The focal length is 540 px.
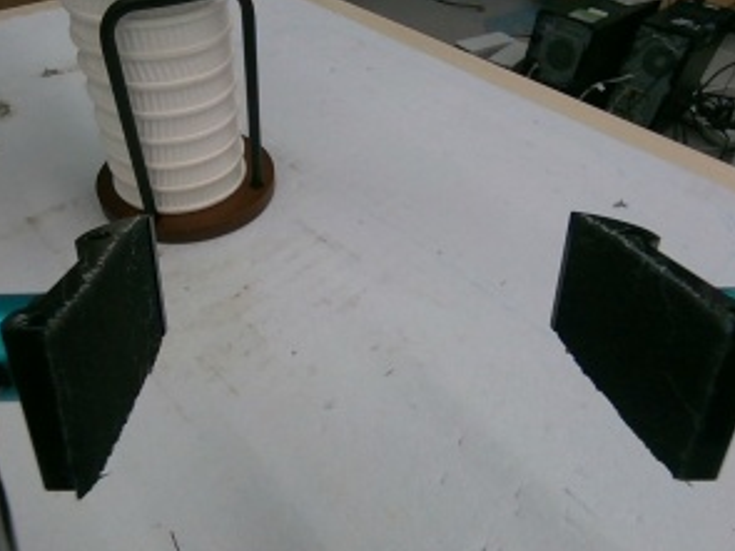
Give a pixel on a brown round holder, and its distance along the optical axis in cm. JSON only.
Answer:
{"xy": [200, 215], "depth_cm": 29.4}

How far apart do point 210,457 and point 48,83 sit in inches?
14.27

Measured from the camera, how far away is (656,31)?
1546 mm

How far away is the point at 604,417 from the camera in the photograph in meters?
0.242

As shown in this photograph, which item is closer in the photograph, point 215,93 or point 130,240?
point 130,240

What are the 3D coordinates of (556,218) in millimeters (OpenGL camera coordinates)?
(114, 35, -340)

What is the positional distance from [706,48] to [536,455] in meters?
1.792

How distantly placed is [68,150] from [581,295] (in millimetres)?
355

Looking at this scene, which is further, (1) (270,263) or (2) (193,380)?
(1) (270,263)

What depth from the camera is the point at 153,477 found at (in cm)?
20.0

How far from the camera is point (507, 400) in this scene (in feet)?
0.798

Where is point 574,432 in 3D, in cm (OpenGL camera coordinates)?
(8.6, -6.6, -23.6)

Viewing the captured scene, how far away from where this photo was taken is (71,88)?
0.409 meters

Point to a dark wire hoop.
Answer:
[252,86]

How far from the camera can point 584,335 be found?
10.4 centimetres

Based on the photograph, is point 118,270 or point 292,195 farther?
point 292,195

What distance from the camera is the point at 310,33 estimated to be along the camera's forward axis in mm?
521

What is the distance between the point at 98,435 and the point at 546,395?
21.0 centimetres

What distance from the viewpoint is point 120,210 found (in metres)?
0.291
